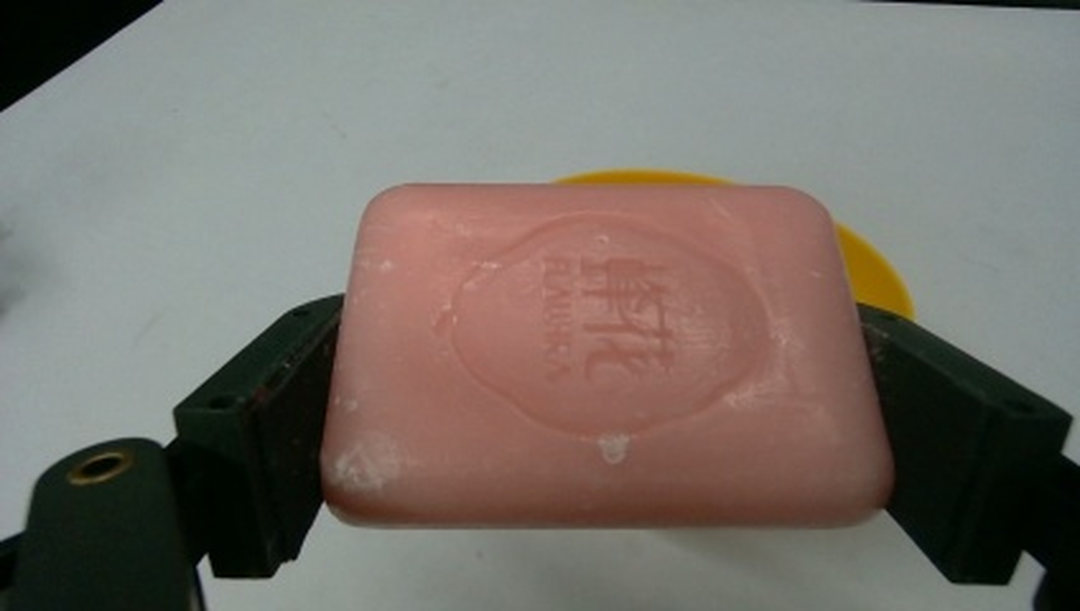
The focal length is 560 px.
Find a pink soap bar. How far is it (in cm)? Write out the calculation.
Location: (602, 367)
Edge pixels: (337, 356), (864, 356)
Size in pixels = 864 − 337 = 527 px
Real size ≈ 7.5 cm
Depth = focal length × real size ÷ size in pixels = 560 × 7.5 ÷ 527 = 8.0 cm
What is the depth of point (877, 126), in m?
0.260
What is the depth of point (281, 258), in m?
0.283
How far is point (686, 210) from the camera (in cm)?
8.6
